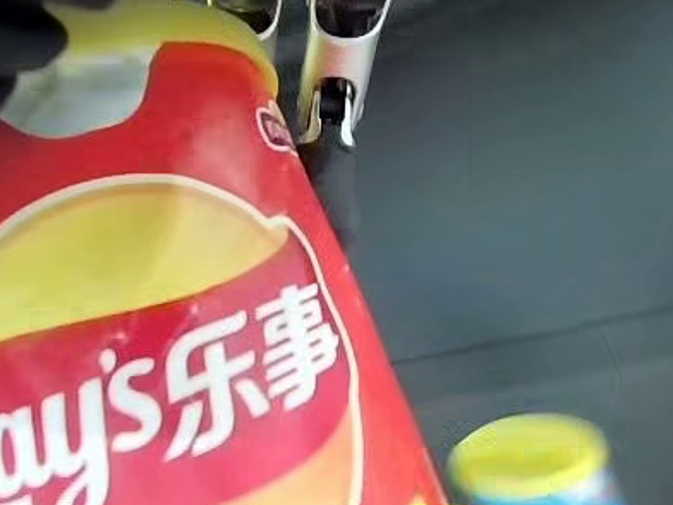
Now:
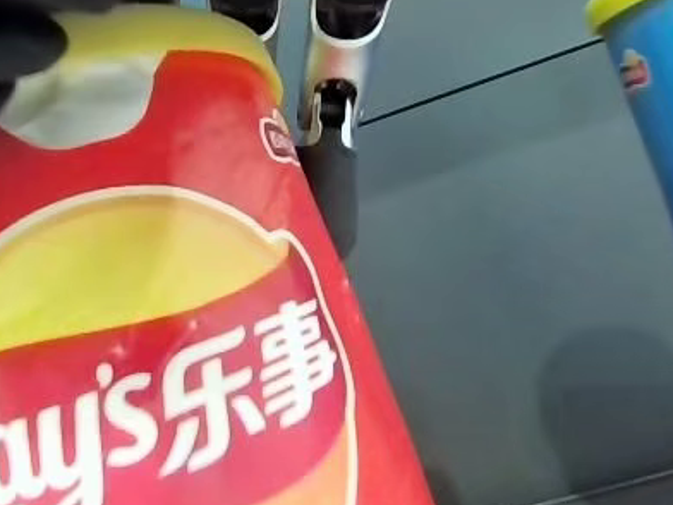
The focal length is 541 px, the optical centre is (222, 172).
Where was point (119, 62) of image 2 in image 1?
moved
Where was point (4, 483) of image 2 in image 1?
moved
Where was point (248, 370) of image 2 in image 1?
moved
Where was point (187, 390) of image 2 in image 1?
moved
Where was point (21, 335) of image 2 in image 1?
moved
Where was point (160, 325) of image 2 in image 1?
moved
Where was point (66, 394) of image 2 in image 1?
moved
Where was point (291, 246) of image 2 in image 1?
on the gripper
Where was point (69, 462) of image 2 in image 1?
moved
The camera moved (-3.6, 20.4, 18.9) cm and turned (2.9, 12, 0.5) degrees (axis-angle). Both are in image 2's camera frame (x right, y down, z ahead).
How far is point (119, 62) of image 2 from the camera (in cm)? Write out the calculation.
Same point in image 1: it moved, so can't triangulate
Depth ≈ 8.0 cm
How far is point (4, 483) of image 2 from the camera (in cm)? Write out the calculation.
Same point in image 1: it moved, so can't triangulate
Depth ≈ 6.5 cm
